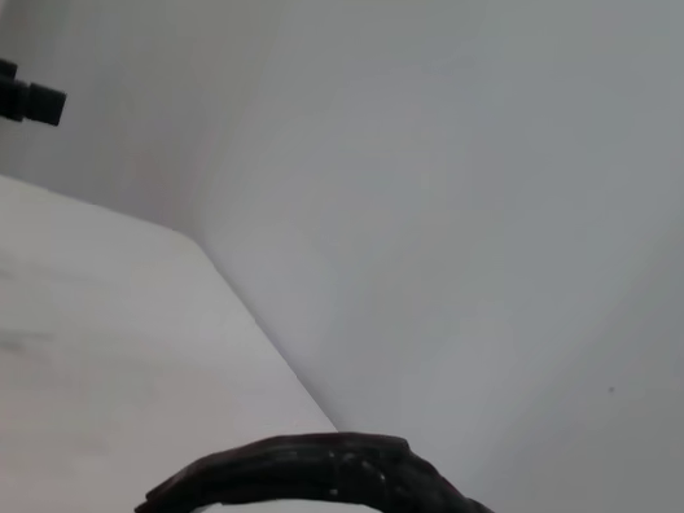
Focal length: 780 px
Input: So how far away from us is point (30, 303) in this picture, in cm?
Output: It's 50.4 cm away.
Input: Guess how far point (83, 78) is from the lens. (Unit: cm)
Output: Depth: 102.8 cm.
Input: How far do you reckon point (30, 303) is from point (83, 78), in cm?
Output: My estimate is 60.1 cm.
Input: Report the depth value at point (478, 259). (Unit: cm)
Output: It's about 51.6 cm away.
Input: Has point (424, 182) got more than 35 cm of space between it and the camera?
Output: Yes.
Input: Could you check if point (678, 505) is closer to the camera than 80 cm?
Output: Yes.
